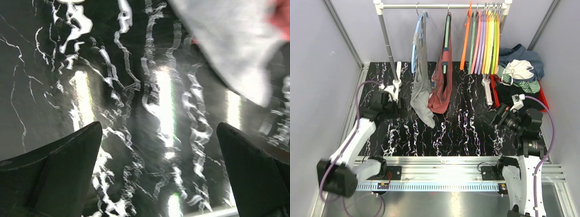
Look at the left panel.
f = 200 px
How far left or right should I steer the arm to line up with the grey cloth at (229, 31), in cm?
Roughly 7.2cm right for the grey cloth at (229, 31).
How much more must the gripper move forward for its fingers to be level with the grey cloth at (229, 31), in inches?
Roughly 4.4in.
